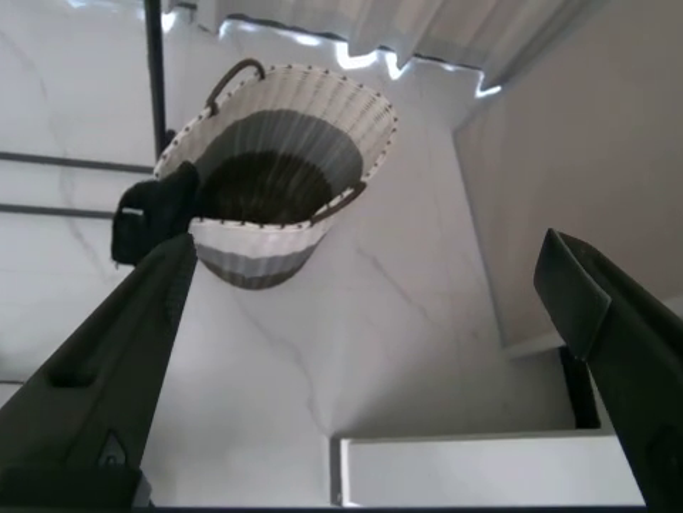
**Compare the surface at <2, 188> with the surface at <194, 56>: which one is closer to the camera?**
the surface at <2, 188>

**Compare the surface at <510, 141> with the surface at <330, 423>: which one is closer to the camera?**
the surface at <330, 423>

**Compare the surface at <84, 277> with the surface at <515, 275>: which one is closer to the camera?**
the surface at <84, 277>

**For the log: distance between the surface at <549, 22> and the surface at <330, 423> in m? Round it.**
Roughly 1.5 m.

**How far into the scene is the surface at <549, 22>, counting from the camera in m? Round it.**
It's about 1.5 m away.

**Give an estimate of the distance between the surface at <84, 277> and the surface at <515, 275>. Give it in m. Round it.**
About 1.2 m apart.

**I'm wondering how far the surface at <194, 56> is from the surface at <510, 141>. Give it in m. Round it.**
Roughly 1.0 m in a straight line.

